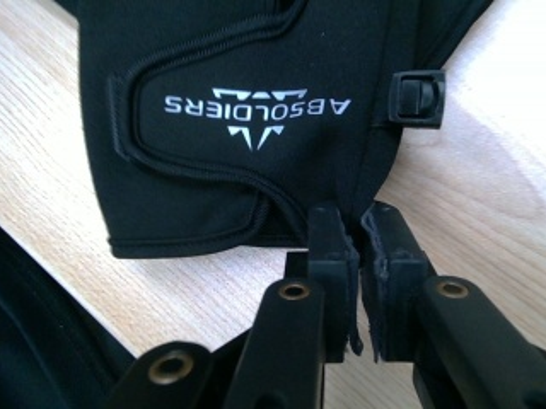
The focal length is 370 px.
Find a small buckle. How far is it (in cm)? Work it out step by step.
Pixel: (417, 86)
Edge pixels: (389, 98), (444, 98)
Apparent span = 444 − 389 = 55 px
Physical span ≈ 1.1 cm
Distance = focal length × physical span / apparent span = 370 × 1.1 / 55 = 7.4 cm
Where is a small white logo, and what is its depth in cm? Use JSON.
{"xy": [239, 106], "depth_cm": 8.1}
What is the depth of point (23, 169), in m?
0.135
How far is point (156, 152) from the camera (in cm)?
8.4
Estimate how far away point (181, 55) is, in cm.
8.1
